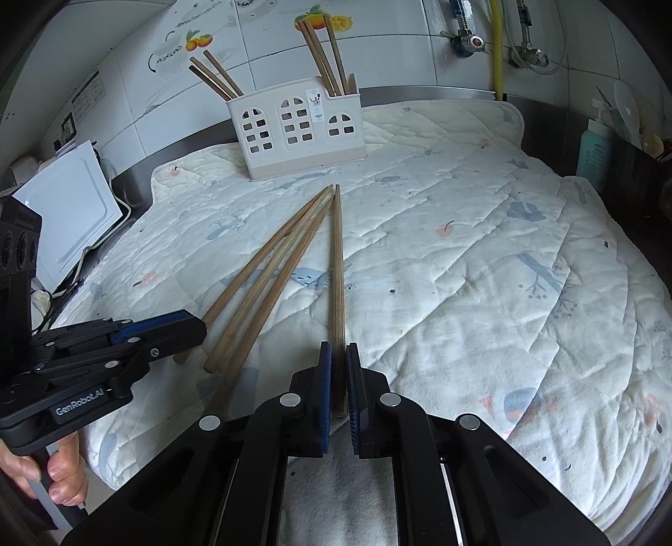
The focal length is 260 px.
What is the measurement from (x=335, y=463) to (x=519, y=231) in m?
0.21

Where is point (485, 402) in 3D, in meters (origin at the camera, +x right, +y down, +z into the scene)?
(0.068, 0.052, 0.093)

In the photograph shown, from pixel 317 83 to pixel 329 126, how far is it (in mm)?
69

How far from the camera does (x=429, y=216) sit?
0.21 metres

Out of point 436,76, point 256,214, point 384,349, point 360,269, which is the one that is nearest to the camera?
point 384,349

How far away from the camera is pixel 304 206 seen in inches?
10.18

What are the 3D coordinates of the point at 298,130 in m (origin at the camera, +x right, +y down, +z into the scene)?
(-0.052, -0.223, 0.322)

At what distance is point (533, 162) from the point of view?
0.963ft

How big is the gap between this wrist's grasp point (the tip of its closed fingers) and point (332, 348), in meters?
0.005

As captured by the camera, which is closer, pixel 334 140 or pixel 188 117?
pixel 334 140

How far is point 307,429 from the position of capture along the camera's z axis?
69 millimetres

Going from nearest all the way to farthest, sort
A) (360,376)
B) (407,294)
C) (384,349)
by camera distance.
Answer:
1. (360,376)
2. (384,349)
3. (407,294)

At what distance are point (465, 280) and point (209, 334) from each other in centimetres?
16.9

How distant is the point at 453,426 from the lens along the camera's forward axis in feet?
0.21

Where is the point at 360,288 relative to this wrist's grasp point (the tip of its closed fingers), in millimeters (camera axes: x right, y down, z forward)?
(15, -35, 31)

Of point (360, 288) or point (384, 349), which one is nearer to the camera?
point (384, 349)

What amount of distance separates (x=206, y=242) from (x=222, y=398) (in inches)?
7.34

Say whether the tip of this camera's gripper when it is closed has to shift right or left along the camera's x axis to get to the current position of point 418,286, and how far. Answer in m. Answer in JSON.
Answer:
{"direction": "right", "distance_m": 0.050}

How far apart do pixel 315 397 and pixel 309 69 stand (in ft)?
1.63

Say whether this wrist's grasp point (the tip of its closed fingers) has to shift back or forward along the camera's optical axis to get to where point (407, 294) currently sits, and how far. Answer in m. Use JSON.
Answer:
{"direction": "forward", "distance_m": 0.021}

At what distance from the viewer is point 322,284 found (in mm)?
170

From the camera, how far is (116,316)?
189 millimetres

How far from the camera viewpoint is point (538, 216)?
0.18 metres

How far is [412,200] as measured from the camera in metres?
0.24

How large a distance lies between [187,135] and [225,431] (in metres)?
0.59

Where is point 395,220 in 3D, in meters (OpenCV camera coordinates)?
(0.052, -0.056, 0.213)
